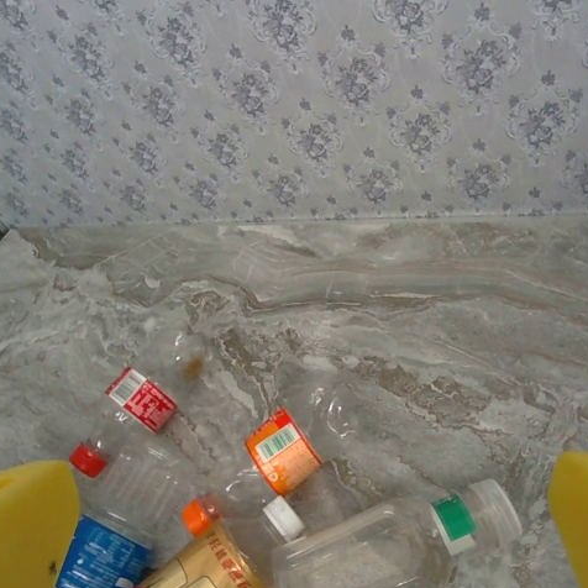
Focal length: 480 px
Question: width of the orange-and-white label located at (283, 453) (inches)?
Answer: Roughly 1.6 inches

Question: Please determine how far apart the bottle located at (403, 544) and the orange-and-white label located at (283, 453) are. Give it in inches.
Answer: Roughly 4.3 inches

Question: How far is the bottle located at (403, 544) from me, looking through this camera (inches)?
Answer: Roughly 13.8 inches

